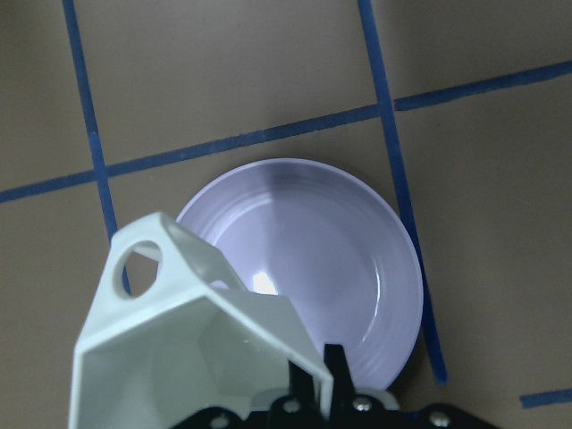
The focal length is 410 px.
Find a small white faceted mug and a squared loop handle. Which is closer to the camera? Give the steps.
Small white faceted mug: pixel (182, 344), depth ≈ 17.1 cm
Squared loop handle: pixel (135, 264), depth ≈ 34.5 cm
Comparison: 17.1 < 34.5
Closer: small white faceted mug
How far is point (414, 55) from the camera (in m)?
0.312
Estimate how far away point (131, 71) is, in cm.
33.7
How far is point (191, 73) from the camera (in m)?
0.332
